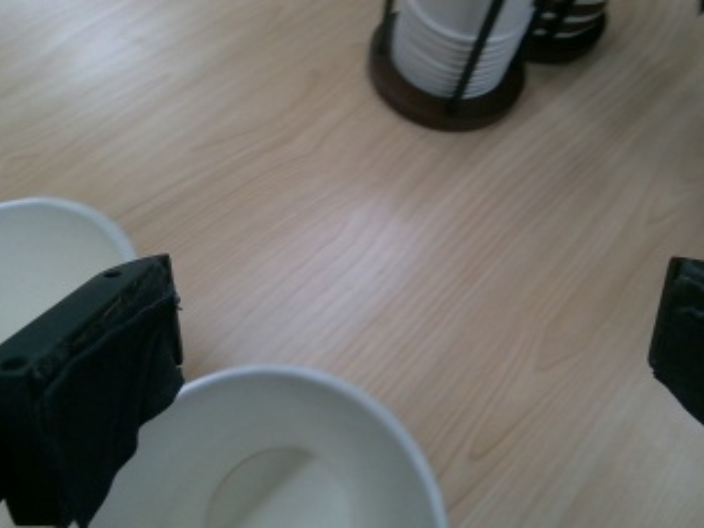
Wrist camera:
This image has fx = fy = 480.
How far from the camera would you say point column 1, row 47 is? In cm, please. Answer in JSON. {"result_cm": 30.2}
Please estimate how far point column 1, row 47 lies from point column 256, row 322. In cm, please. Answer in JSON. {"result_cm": 24.5}
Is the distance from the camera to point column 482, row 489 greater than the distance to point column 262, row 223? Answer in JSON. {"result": false}
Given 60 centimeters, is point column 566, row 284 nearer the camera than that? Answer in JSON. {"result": true}
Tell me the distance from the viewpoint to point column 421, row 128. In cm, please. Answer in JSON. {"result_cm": 30.4}
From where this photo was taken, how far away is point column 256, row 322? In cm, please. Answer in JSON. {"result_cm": 24.1}
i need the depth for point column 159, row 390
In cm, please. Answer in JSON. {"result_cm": 8.0}
